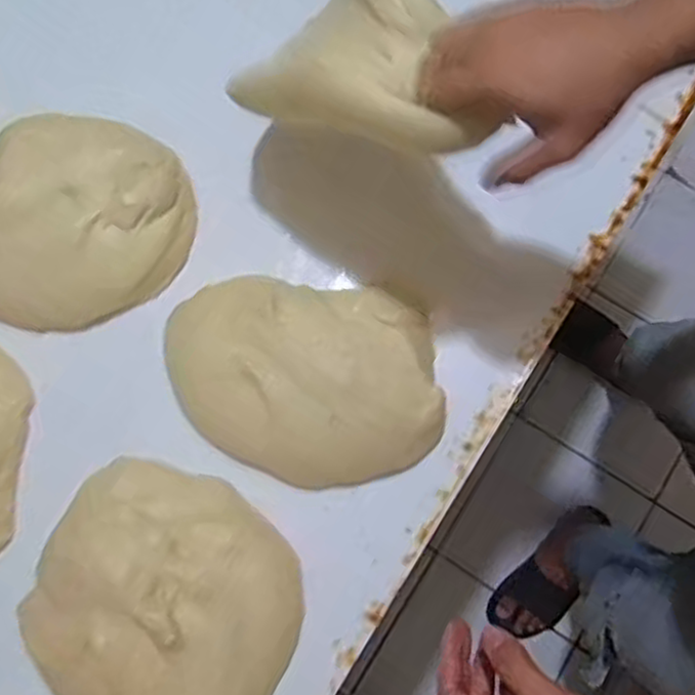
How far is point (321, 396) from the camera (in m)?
0.642
